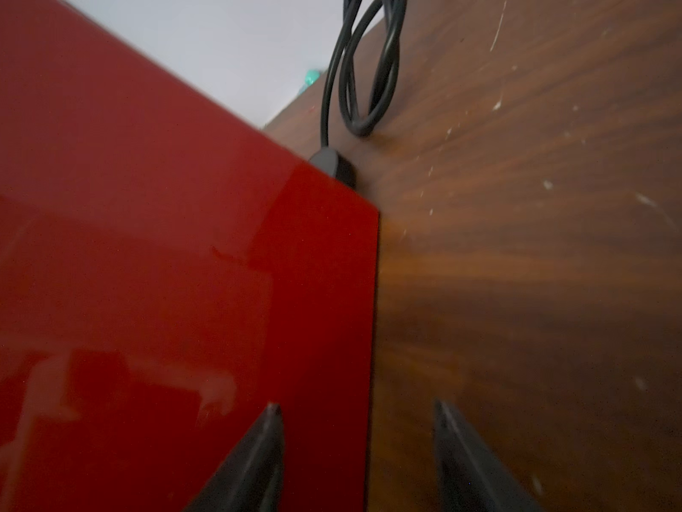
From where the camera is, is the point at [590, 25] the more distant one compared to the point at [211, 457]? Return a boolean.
True
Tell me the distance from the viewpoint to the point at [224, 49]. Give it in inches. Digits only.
15.7
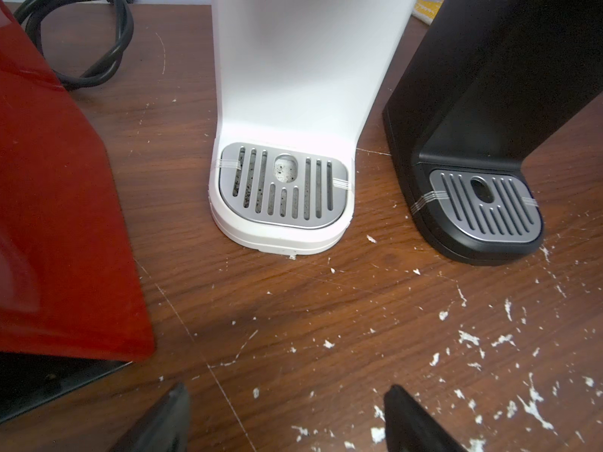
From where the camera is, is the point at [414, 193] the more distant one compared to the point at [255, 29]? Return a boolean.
True
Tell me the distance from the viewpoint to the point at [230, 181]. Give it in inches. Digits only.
7.4
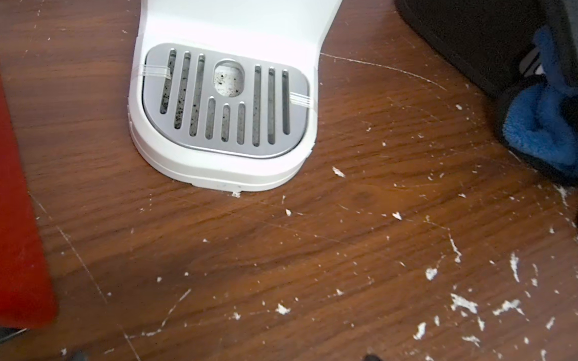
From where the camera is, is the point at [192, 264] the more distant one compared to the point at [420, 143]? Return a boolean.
False
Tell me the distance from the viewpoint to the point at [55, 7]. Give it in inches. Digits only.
8.1
